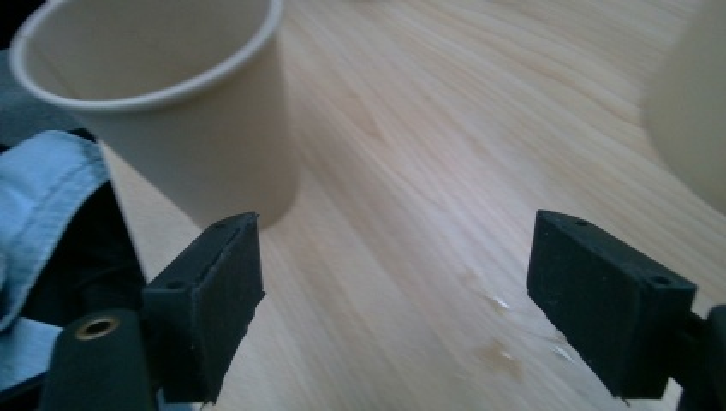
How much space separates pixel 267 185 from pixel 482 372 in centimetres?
10.1

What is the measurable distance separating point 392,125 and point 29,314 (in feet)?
0.73

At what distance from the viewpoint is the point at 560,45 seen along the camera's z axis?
0.22 meters

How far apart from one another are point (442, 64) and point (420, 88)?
1.00 inches

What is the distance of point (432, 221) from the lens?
15.9 cm

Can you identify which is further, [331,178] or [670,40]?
[670,40]

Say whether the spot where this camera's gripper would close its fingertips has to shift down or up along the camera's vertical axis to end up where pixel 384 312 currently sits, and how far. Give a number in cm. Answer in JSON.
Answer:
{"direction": "down", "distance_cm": 3.1}

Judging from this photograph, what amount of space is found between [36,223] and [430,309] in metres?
0.23

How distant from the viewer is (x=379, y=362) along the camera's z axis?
0.424 ft

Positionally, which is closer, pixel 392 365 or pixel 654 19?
pixel 392 365

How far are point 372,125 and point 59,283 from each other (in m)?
0.20

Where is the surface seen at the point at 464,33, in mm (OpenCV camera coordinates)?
(65, -108, 231)

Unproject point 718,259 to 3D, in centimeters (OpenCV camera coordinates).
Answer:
(13.9, 2.1, 14.3)

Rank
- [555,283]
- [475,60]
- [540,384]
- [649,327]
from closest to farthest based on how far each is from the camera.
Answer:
1. [649,327]
2. [555,283]
3. [540,384]
4. [475,60]

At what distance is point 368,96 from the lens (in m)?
0.20

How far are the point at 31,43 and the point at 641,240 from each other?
0.22 metres

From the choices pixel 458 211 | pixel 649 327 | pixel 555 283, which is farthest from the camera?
pixel 458 211

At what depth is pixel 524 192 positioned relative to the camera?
0.16 meters

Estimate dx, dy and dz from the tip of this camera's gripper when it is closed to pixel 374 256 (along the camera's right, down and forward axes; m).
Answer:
(-0.004, 0.012, 0.039)

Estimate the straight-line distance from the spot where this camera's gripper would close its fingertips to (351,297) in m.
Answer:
0.04

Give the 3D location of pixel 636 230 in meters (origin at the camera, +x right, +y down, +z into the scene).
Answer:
(0.113, 0.010, 0.152)

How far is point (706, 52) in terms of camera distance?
150 millimetres

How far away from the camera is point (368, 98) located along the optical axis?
0.663ft

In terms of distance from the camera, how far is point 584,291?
0.249ft

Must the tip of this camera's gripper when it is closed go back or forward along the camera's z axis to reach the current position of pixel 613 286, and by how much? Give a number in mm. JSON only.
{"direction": "back", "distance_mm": 44}

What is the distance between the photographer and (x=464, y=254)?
15.0 cm
